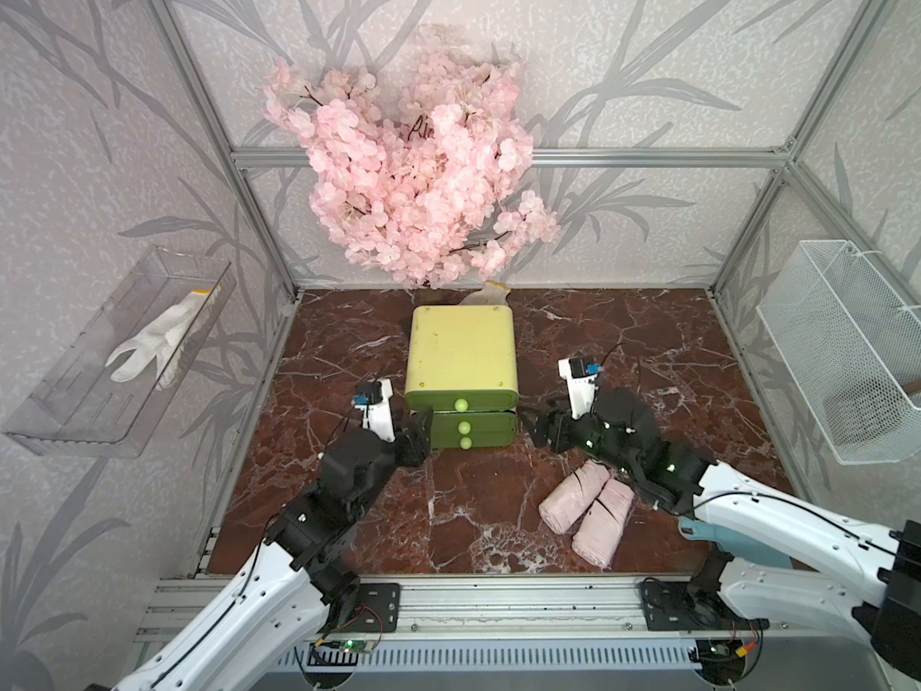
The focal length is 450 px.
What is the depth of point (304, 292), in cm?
124.0
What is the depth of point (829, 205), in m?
0.86
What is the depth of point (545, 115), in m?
0.92
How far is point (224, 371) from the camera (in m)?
0.98
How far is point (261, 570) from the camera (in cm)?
50.1
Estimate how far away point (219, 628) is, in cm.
46.0
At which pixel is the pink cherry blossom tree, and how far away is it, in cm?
(419, 187), 74.8 cm
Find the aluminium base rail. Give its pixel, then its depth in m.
(425, 608), 0.764 m
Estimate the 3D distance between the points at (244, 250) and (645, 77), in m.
0.94
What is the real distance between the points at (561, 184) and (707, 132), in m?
0.32
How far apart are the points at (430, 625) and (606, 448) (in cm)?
42.9
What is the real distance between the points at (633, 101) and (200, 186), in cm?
88.1
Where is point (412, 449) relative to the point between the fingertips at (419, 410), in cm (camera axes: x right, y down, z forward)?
0.5, 3.8, -10.3
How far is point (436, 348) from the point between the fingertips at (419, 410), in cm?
12.3
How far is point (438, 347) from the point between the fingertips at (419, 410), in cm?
12.5
